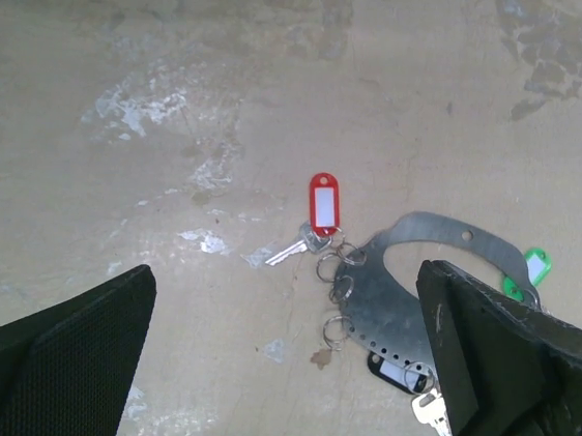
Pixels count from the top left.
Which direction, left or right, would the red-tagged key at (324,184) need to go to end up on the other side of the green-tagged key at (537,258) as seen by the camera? right
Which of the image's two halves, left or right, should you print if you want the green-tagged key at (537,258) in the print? right
